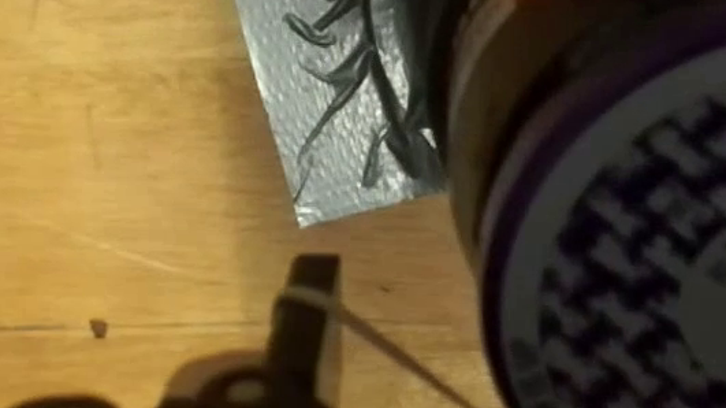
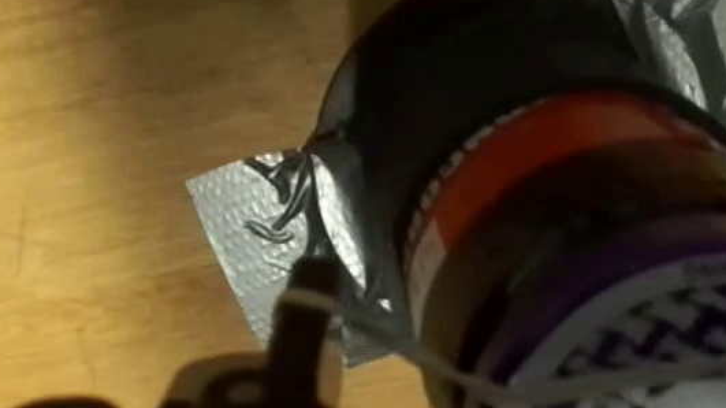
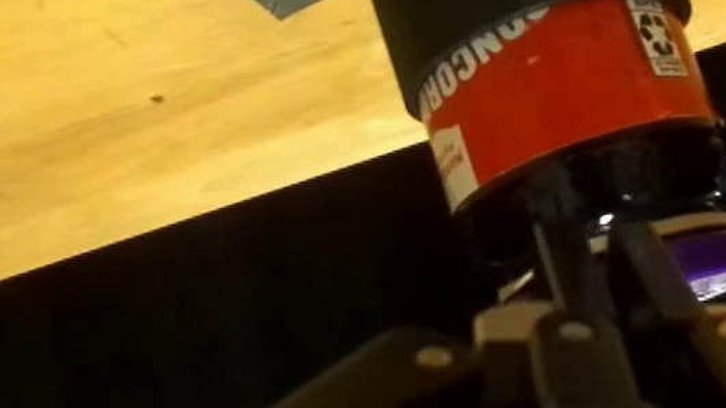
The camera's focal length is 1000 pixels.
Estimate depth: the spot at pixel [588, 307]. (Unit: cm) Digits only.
13.6
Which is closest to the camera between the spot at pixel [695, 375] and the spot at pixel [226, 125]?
spot at pixel [695, 375]
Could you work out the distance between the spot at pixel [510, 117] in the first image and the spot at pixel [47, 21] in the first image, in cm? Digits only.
15.6
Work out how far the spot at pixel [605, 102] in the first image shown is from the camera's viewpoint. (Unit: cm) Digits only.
9.9
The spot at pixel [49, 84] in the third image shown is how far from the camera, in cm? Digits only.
35.0
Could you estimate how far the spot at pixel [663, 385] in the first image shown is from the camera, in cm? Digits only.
11.1
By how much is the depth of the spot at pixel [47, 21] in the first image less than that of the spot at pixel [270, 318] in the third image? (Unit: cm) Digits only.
47.1
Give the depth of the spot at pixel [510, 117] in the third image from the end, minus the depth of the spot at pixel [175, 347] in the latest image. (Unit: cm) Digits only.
-59.9
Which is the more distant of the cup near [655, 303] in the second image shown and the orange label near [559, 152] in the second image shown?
orange label
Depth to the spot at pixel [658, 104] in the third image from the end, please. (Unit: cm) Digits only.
9.7
